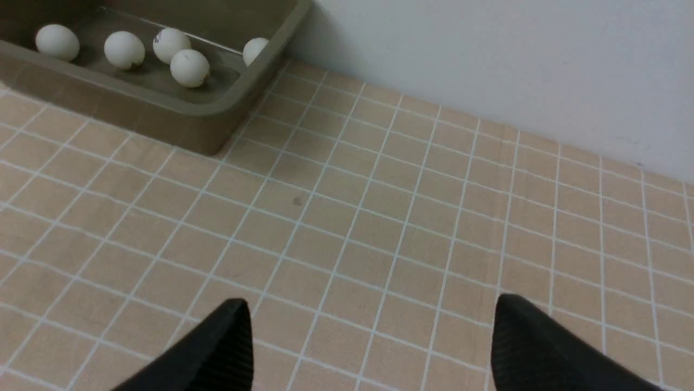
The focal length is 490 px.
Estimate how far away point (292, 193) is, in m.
0.48
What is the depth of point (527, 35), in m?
0.49
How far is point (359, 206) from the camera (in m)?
0.48
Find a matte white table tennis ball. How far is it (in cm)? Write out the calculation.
Position in the image: (172, 41)
Endpoints: (155, 54), (183, 33)
Apparent size = sqrt((183 - 155)^2 + (54 - 33)^2) = 35 px
Real size ≈ 3.8 cm
Distance from the camera = focal length * real size / apparent size = 490 * 3.8 / 35 = 53.2 cm
